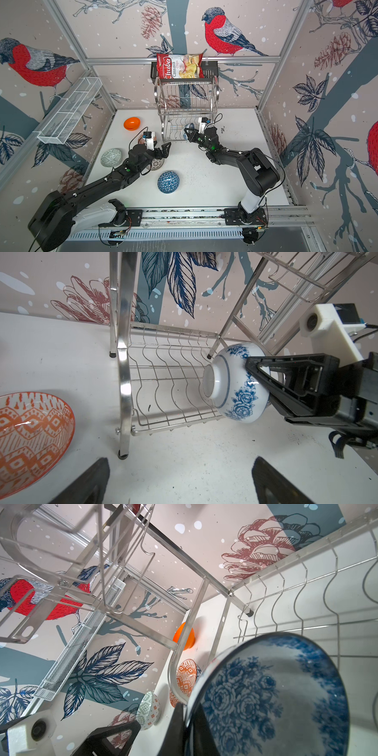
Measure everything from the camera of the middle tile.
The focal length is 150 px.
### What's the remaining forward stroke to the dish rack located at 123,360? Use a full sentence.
The along-axis distance from the fingertips to the dish rack located at 123,360 works out to 9.7 cm.

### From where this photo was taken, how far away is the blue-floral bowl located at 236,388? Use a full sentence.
Looking through the camera, the blue-floral bowl located at 236,388 is about 18.4 cm away.

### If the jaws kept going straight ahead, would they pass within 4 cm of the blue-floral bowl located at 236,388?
No

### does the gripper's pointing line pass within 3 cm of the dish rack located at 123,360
No

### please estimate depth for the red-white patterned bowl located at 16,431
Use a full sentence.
The camera is separated from the red-white patterned bowl located at 16,431 by 20.3 cm.

